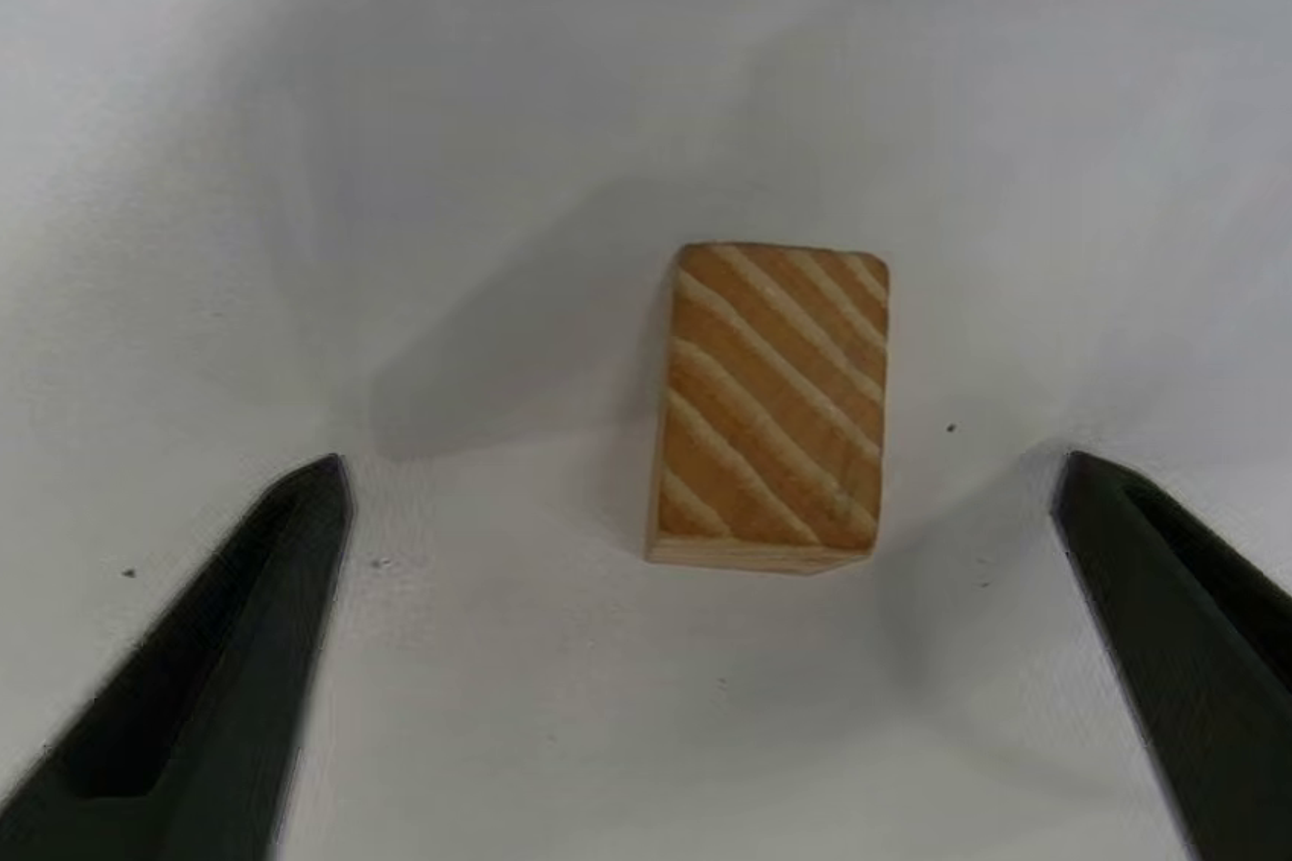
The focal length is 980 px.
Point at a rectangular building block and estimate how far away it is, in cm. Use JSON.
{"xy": [775, 376], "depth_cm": 11.1}
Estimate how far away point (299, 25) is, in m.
0.103
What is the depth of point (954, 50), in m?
0.103
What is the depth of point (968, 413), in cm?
12.8
